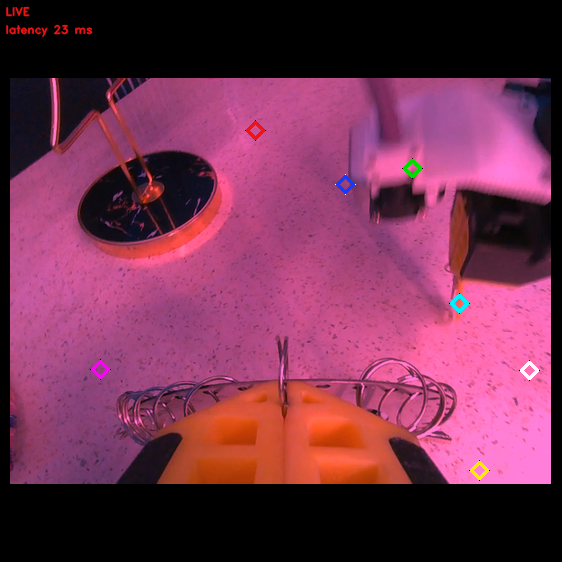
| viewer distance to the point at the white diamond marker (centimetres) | 23 |
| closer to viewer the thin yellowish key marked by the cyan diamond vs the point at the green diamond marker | point at the green diamond marker |
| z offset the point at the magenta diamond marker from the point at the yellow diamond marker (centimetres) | 6 |
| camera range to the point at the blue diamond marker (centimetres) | 37 |
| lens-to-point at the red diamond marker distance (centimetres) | 44 |
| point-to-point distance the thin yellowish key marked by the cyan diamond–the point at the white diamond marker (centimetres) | 6 |
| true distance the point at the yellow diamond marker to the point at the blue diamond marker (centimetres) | 28 |
